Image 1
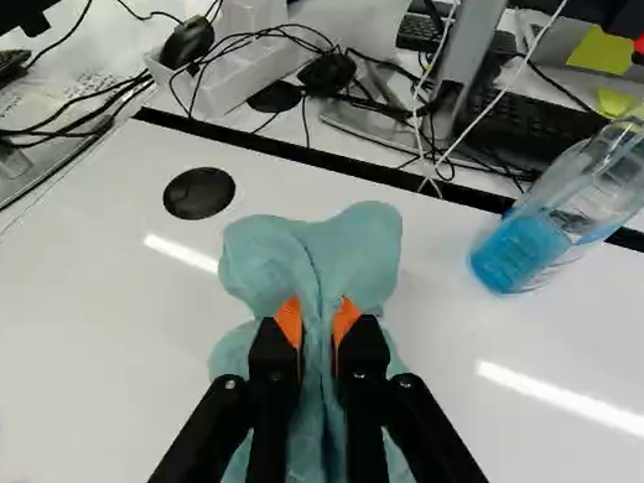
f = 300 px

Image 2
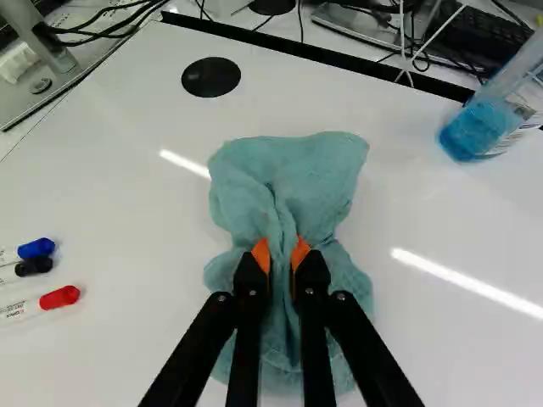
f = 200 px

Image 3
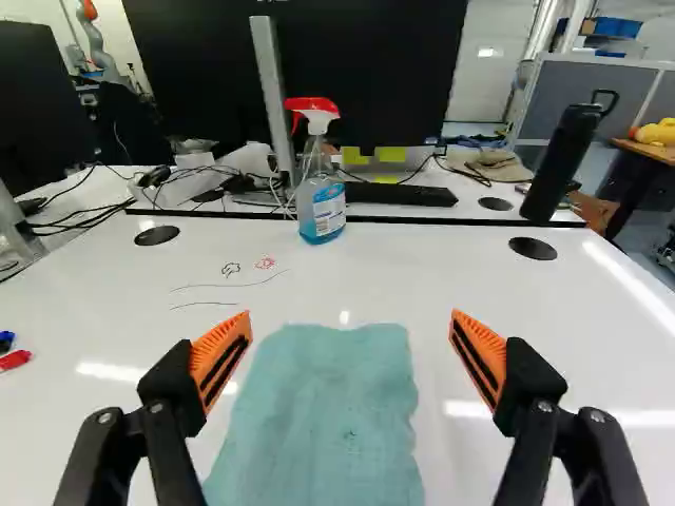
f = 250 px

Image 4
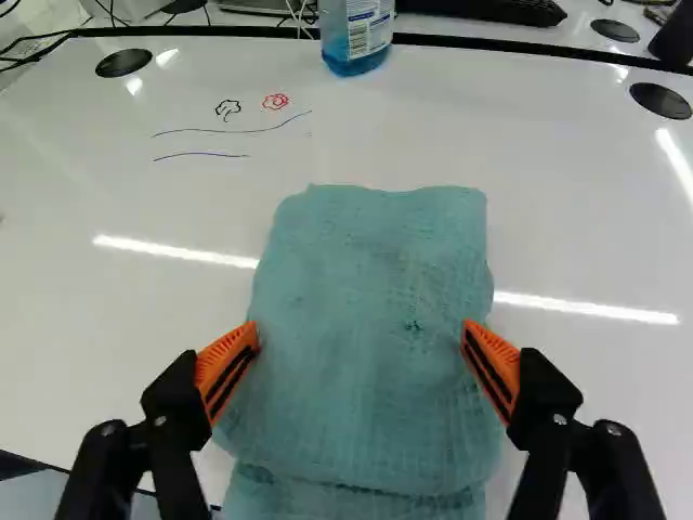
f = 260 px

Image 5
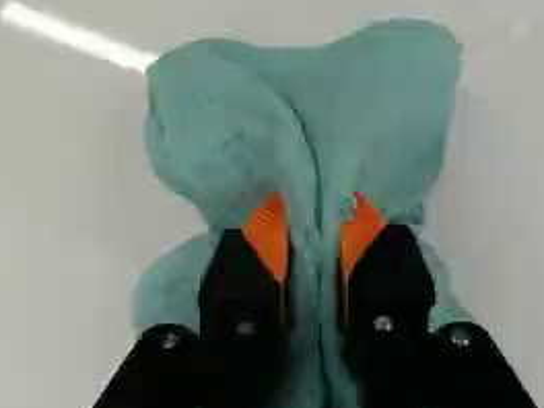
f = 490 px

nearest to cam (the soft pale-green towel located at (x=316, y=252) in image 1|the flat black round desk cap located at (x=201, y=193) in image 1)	The soft pale-green towel.
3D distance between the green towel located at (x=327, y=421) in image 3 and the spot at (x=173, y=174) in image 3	33 inches.
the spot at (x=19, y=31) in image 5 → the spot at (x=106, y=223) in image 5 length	6 inches.
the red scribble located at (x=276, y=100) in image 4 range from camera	14 inches.
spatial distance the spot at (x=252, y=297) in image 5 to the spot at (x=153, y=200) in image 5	6 inches.
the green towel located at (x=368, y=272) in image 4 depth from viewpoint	7 inches.
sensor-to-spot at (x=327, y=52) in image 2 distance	13 inches.
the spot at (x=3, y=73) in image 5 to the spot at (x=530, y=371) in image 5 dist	13 inches.
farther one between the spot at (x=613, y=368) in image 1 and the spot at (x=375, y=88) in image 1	The spot at (x=375, y=88) in image 1.
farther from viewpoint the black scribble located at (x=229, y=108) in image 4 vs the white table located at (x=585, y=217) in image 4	The black scribble.
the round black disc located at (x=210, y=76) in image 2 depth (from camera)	12 inches.
